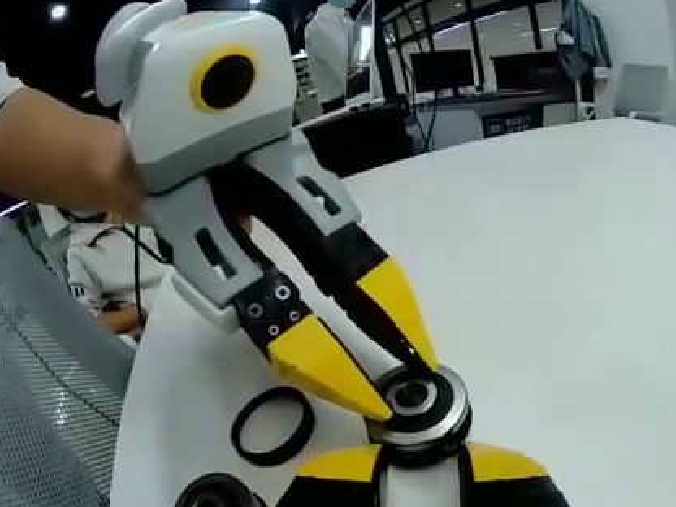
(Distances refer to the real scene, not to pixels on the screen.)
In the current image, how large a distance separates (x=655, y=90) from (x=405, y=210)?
2097mm

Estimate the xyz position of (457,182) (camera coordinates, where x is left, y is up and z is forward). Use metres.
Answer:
(-0.146, 0.091, 0.405)

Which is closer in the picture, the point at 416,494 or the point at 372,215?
the point at 416,494

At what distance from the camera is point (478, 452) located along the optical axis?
0.085 meters

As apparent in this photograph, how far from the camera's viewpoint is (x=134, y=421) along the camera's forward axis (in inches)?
7.11

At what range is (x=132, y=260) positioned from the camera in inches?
33.27

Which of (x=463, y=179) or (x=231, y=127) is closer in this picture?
(x=231, y=127)

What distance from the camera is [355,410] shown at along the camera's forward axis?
112 millimetres

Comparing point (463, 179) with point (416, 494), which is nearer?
point (416, 494)

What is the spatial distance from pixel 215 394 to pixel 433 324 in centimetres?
13.6

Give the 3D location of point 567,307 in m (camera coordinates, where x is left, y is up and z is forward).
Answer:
(-0.124, -0.028, 0.155)

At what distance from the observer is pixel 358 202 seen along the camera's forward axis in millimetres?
436

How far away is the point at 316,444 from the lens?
0.134 m

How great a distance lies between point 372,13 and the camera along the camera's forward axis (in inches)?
22.85

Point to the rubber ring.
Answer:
(265, 457)

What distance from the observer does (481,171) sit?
42.4cm

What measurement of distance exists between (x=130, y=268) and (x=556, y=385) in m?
0.983

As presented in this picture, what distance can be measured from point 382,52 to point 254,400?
0.705m
